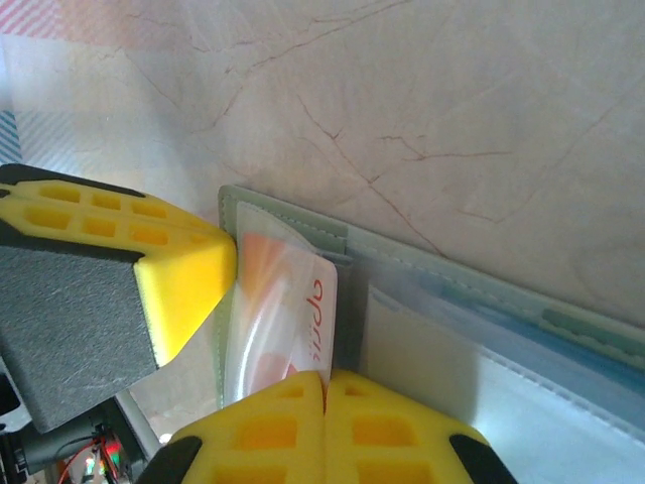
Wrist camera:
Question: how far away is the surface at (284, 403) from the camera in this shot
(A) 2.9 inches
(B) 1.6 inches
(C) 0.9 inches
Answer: A

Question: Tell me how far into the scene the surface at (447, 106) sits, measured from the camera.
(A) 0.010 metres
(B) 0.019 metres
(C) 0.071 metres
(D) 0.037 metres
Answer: C

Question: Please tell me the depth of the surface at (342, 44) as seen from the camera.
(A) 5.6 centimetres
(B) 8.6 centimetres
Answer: B

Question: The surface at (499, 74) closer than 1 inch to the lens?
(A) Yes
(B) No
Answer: B

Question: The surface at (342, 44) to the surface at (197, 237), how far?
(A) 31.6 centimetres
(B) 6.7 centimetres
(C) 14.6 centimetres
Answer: B

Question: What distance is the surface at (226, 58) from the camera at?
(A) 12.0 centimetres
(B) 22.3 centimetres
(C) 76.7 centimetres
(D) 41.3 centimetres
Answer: A

